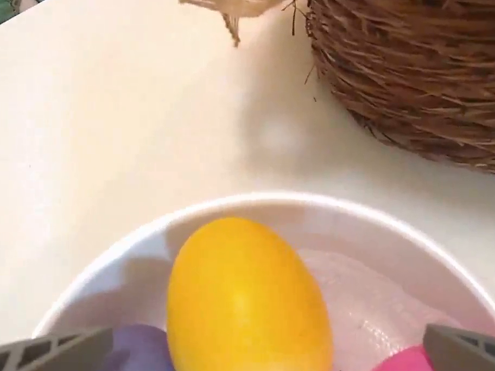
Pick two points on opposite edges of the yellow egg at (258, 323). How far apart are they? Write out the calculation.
Actual size ≈ 3.9 cm
Edges: (168, 340), (326, 311)
Size in pixels = sqrt((326 - 168)^2 + (340 - 311)^2) = 161 px
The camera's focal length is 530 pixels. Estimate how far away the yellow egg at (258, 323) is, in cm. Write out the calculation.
Depth = focal length * actual size / size in pixels = 530 * 3.9 / 161 = 12.8 cm
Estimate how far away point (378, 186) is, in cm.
22.1
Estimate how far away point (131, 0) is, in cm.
31.4
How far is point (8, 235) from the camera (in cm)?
22.3
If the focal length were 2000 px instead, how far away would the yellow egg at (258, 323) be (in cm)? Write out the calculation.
Depth = focal length * actual size / size in pixels = 2000 * 3.9 / 161 = 48.4 cm
